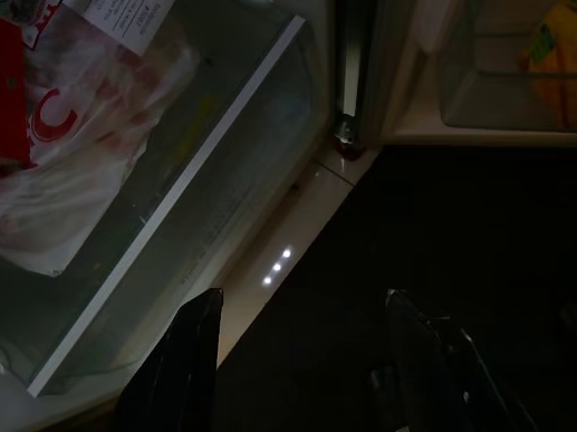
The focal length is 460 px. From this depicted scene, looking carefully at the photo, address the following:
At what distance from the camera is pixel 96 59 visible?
37.9 centimetres

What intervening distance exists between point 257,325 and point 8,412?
362 mm

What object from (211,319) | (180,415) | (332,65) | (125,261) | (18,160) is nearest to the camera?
(180,415)

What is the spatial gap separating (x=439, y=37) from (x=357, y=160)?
362 mm

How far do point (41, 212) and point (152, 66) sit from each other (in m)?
0.17

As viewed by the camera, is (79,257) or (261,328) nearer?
(79,257)

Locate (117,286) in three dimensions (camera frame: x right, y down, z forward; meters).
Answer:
(-0.174, 0.072, 0.458)

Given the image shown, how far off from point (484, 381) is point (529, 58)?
36.5 centimetres

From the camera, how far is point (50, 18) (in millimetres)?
370

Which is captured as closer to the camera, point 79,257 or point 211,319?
point 211,319

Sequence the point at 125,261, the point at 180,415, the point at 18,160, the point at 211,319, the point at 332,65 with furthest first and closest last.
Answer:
the point at 332,65, the point at 125,261, the point at 18,160, the point at 211,319, the point at 180,415

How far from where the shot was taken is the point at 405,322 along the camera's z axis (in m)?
0.10

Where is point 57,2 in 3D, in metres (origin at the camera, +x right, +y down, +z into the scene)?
(-0.187, -0.173, 0.368)

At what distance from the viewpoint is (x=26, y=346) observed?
0.50m

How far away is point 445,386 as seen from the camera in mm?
77

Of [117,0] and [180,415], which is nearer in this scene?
[180,415]

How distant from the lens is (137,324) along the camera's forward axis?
0.61 m

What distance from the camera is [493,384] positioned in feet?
0.24

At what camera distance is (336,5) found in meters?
0.47

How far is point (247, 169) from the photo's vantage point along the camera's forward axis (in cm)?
61.2

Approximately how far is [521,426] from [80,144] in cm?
40.4

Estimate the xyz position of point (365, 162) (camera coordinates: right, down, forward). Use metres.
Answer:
(0.125, -0.086, 0.756)

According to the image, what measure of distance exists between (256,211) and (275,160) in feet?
0.27
